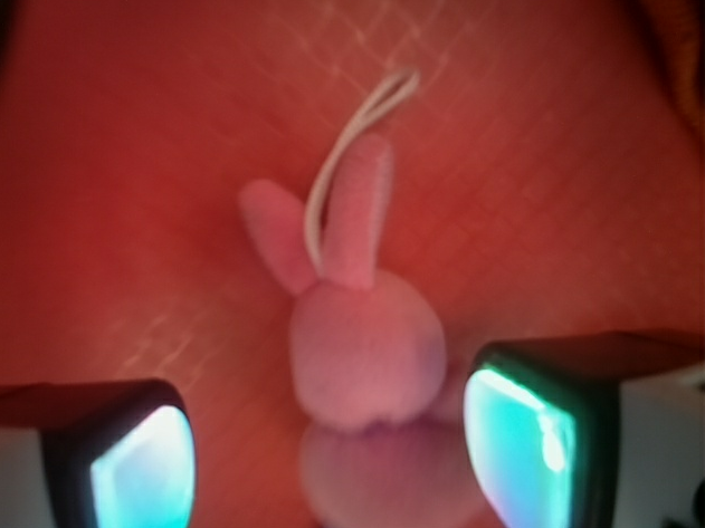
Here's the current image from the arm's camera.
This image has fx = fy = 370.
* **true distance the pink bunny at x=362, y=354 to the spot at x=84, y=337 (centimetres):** 7.1
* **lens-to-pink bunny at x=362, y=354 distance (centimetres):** 8.4
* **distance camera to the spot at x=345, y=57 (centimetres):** 7.4
